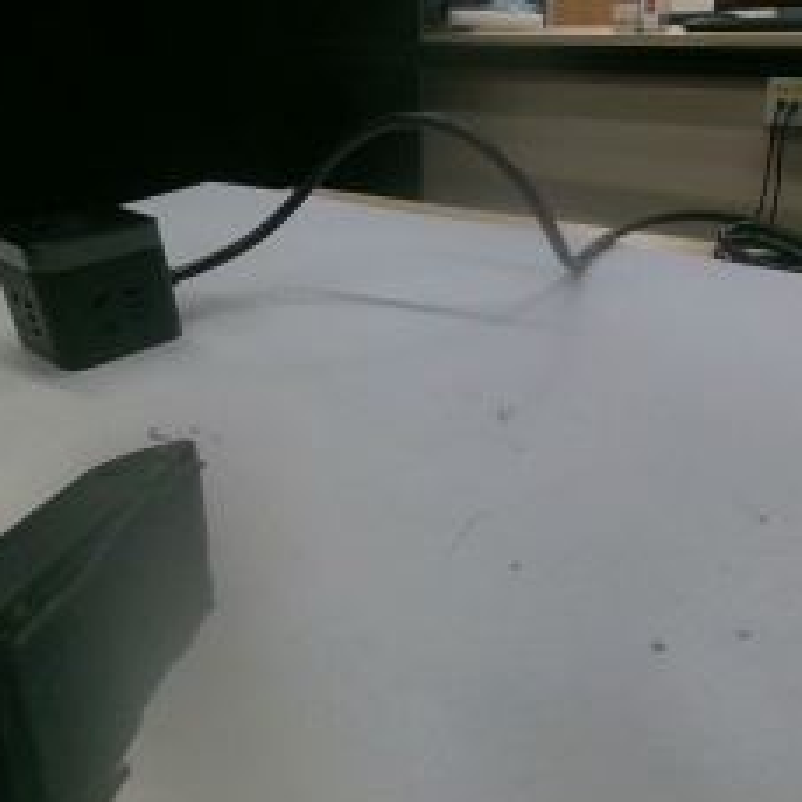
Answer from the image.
Q: For my lab report, what is the width of the cube?
A: Approximately 7 cm
